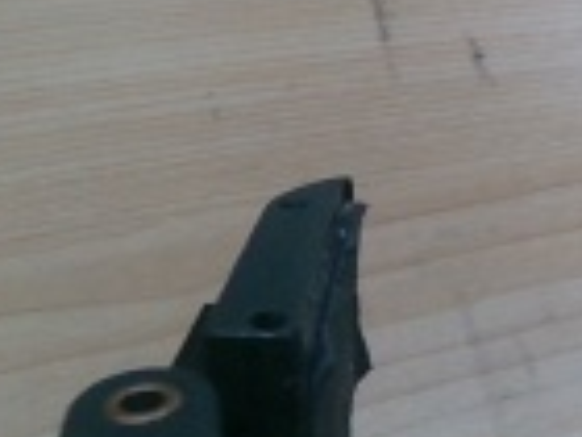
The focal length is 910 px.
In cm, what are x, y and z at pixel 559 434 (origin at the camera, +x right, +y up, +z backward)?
(4.9, -3.9, -15.9)

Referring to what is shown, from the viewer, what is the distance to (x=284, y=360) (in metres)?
0.075

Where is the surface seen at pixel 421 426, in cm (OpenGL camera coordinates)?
(2.4, -3.8, -16.2)

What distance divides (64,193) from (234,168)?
0.117ft

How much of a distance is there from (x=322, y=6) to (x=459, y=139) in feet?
0.176

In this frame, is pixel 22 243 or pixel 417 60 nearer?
pixel 22 243

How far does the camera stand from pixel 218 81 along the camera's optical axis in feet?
0.701

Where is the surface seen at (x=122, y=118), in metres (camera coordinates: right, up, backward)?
(-0.037, 0.022, -0.209)

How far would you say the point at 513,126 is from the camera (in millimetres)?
201

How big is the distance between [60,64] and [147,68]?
0.067ft

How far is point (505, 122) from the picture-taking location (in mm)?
202

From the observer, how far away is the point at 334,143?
20.1cm

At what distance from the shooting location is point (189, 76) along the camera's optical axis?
0.707ft

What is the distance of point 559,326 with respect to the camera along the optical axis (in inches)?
6.75

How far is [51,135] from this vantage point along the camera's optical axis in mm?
207

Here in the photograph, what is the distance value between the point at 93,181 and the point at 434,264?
0.245 feet

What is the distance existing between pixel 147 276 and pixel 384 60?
0.252 ft

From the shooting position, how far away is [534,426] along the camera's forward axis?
160 millimetres
